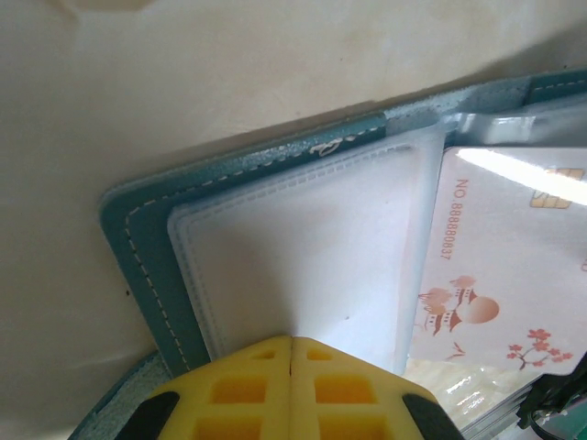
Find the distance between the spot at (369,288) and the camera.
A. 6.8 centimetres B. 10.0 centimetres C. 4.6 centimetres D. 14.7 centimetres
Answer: B
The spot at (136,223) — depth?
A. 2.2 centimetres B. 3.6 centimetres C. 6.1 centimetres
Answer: C
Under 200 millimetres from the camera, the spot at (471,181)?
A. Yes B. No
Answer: A
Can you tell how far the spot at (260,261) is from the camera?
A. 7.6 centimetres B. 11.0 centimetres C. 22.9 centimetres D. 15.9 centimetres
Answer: A
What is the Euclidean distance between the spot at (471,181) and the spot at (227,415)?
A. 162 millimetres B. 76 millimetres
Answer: B
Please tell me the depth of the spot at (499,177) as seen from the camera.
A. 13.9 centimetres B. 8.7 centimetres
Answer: B
